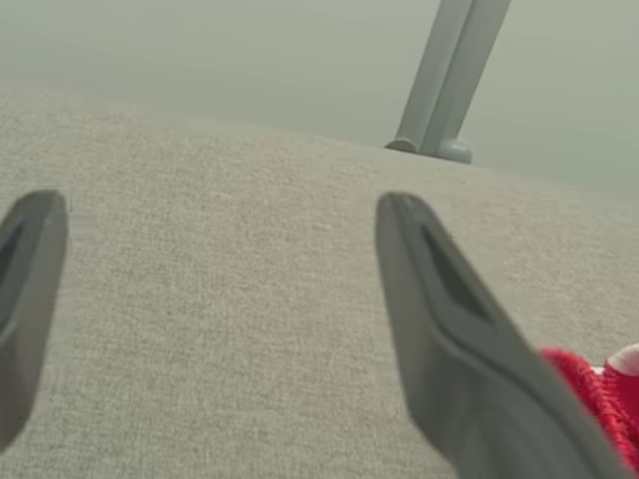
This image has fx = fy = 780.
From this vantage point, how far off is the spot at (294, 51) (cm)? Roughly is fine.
Roughly 80 centimetres.
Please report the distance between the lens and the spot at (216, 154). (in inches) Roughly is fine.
Roughly 17 inches.
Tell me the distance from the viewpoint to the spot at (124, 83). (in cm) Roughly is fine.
Roughly 79 centimetres.
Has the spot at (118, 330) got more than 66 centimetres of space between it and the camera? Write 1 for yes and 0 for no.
0
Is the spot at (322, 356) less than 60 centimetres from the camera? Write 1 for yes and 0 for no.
1
